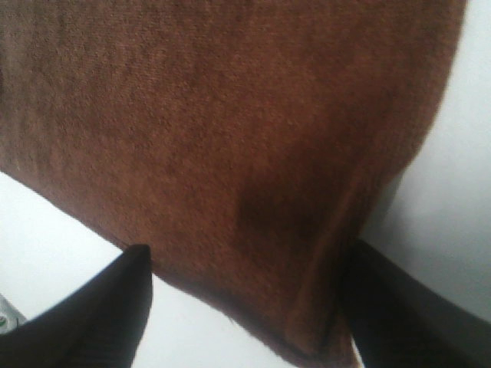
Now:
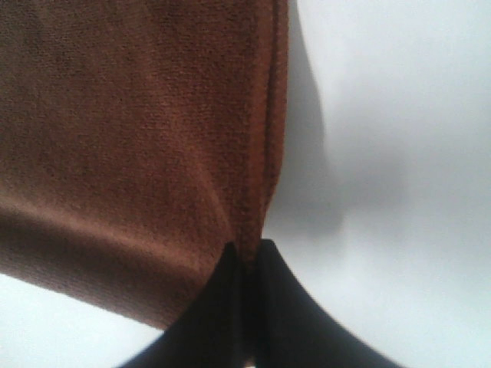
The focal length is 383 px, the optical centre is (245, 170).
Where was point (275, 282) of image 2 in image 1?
on the gripper
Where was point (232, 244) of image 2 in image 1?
on the gripper
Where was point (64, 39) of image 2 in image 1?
out of view
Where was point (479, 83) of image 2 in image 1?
out of view
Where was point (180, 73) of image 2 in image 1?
out of view
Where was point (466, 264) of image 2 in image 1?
out of view
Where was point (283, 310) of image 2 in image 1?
on the gripper
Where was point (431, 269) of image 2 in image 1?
out of view
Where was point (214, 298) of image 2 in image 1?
on the gripper
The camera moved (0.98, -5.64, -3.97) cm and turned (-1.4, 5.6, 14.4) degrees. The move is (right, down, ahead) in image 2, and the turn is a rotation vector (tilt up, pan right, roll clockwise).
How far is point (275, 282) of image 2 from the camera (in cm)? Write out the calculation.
Same point in image 1: it moves with the camera, so can't triangulate
Depth: about 9.1 cm
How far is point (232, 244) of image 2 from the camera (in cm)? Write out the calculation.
Same point in image 1: it moves with the camera, so can't triangulate
Depth: about 11.4 cm
